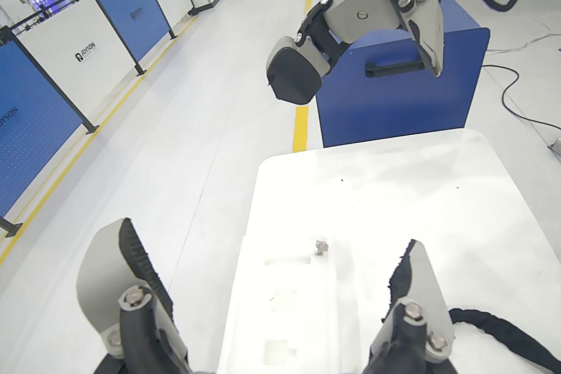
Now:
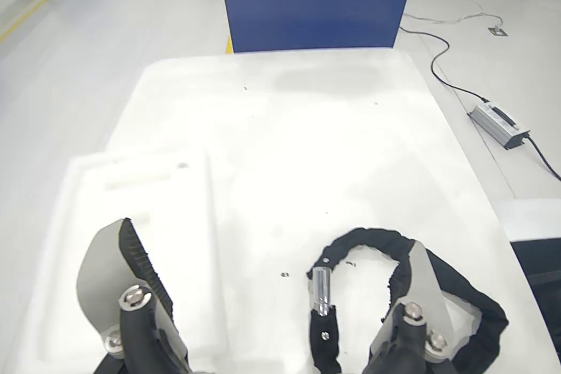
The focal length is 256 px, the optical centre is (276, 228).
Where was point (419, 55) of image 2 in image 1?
[488, 91]
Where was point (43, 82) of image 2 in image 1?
[151, 152]
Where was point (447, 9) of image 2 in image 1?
[511, 35]
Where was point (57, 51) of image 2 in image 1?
[158, 124]
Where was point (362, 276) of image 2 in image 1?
[463, 347]
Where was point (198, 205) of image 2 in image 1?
[329, 289]
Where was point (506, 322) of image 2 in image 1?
out of view
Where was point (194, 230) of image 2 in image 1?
[330, 309]
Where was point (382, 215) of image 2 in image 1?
[473, 294]
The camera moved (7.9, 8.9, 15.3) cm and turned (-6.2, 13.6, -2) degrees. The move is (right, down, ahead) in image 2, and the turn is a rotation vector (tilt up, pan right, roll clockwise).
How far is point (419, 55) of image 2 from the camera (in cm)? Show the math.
Same point in image 1: (488, 91)
Lens distortion: too large to triangulate
Depth ≈ 161.8 cm
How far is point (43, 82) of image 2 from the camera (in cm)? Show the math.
Same point in image 1: (151, 152)
Lens distortion: too large to triangulate
Depth ≈ 168.1 cm
